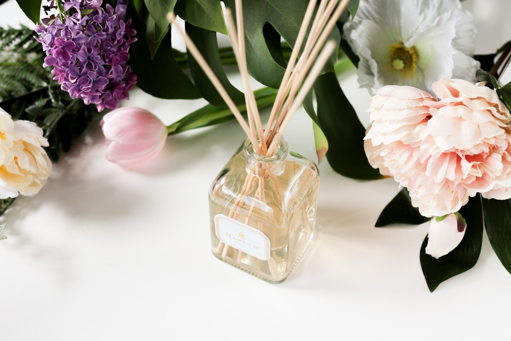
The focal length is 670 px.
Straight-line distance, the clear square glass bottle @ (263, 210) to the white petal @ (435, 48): twenty centimetres.
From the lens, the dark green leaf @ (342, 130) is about fifty-six centimetres away.
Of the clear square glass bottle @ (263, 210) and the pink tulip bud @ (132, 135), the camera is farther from the pink tulip bud.
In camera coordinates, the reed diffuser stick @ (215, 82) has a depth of thirty-nine centimetres.
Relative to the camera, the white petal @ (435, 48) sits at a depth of fifty-four centimetres.
